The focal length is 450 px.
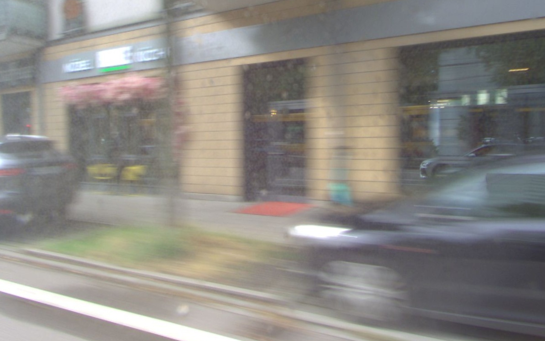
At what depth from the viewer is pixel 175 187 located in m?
6.02

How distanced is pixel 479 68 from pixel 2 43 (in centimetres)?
1373

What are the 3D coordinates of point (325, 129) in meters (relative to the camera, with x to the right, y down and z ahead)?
(1.06, -0.80, 9.05)

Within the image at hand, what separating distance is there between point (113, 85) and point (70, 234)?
5531 mm

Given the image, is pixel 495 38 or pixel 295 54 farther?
pixel 295 54

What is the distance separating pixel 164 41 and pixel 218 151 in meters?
4.62

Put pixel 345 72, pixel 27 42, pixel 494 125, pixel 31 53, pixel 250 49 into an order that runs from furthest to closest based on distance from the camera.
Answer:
pixel 494 125 → pixel 31 53 → pixel 27 42 → pixel 250 49 → pixel 345 72

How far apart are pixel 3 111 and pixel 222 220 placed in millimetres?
10792

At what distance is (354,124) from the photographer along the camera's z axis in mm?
8727

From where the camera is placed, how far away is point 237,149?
33.1 ft

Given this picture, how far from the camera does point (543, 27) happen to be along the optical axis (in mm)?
7177

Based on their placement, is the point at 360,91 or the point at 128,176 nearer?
the point at 360,91

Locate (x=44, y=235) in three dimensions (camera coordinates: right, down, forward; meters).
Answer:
(-3.80, 1.03, 7.30)

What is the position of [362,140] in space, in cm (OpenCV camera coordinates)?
(173, -56, 867)

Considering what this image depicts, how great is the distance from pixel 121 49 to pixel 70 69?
84.6 inches

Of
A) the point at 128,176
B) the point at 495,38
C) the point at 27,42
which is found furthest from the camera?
the point at 27,42

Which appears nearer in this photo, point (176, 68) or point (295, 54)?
point (176, 68)

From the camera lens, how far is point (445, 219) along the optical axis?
11.0 ft

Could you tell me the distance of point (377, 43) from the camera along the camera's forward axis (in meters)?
8.42

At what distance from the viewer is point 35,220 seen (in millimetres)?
8611

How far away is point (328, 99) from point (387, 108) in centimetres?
118

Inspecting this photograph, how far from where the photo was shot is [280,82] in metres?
15.0

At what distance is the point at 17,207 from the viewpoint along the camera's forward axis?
696cm
